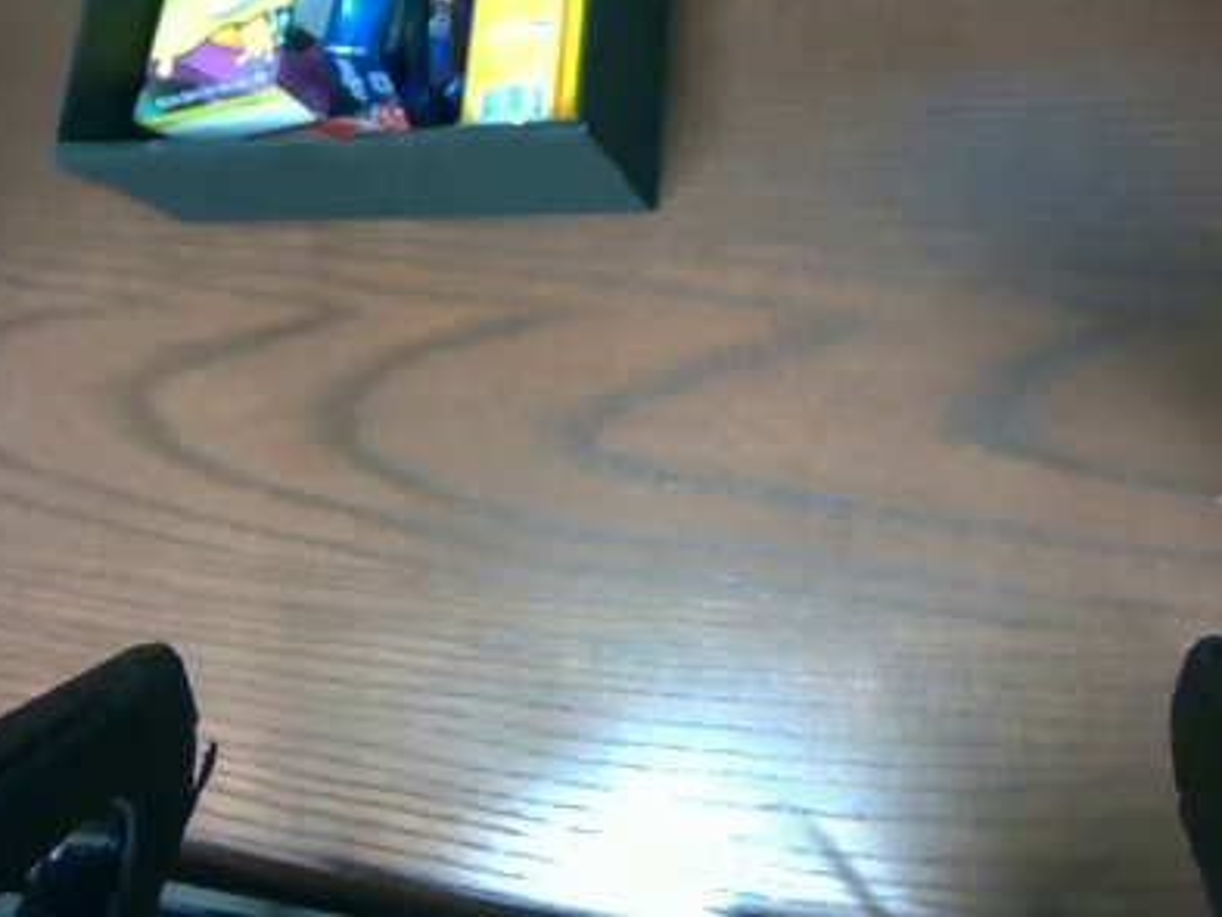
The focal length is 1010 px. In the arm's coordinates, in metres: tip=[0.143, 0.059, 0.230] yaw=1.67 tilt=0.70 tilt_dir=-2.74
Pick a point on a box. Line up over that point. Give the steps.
Box: at (570, 166)
Where the gripper would land: (853, 632)
Gap right in the picture: about -0.086 m
Gap up in the picture: about 0.150 m
Picture right, in the arm's axes = (cos(yaw), sin(yaw)) = (cos(1.67), sin(1.67)) = (-0.099, 0.995)
Picture up, in the arm's axes = (-sin(yaw), cos(yaw)) = (-0.995, -0.099)
Move = gap right * picture right + gap up * picture up = -0.086 * (-0.099, 0.995) + 0.150 * (-0.995, -0.099) = (-0.141, -0.100) m
Target = tip + move = (0.143, 0.059) + (-0.141, -0.100) = (0.002, -0.041) m
Length of the move = sqrt((-0.141)^2 + (-0.100)^2) = 0.173 m
Lined up before moving (within 0.02 m)? 0.173 >= 0.02, so no
